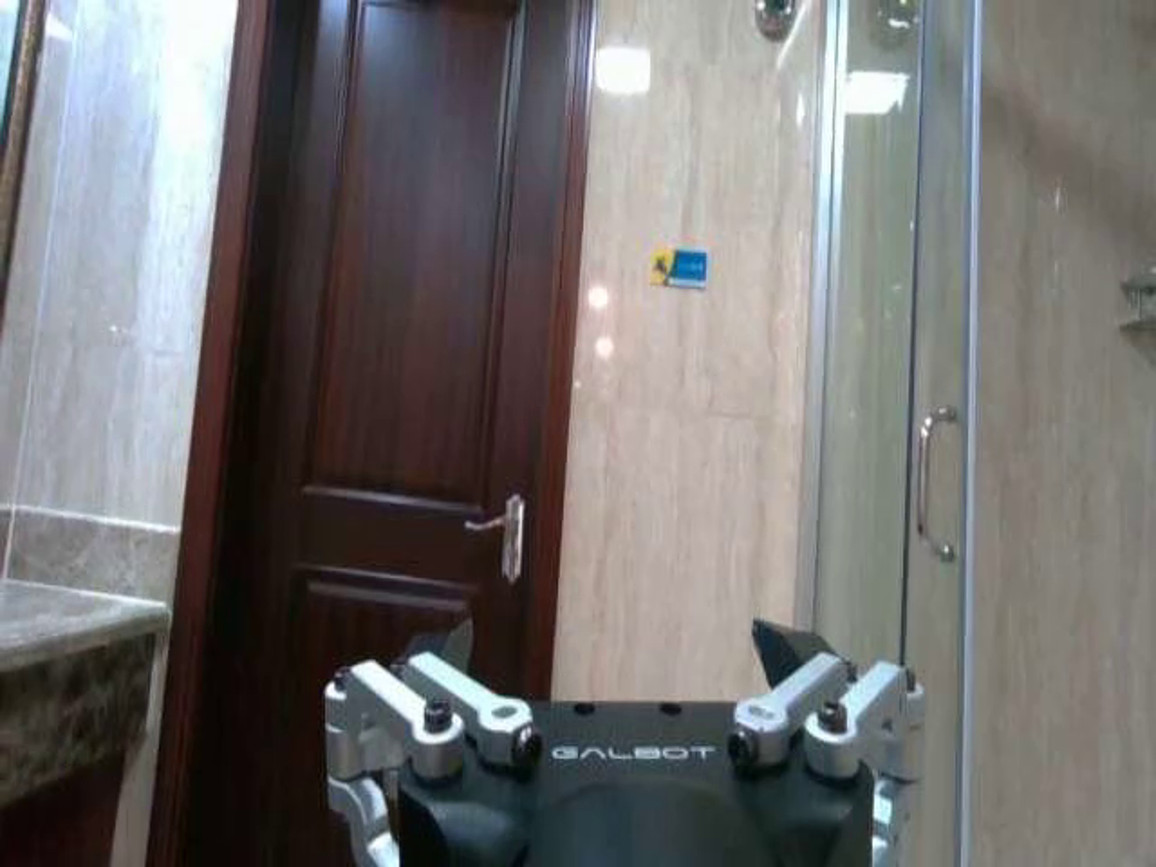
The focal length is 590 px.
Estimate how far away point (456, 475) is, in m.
1.32
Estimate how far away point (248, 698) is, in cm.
129.7
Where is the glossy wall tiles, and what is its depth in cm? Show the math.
Location: (624, 74)
Endpoints: (579, 341), (804, 356)
Apparent size = √((804 - 579)² + (356 - 341)²) = 225 px
Actual size ≈ 46.4 cm
Depth = focal length · actual size / apparent size = 590 · 46.4 / 225 = 121.7 cm
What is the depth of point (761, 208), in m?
1.23
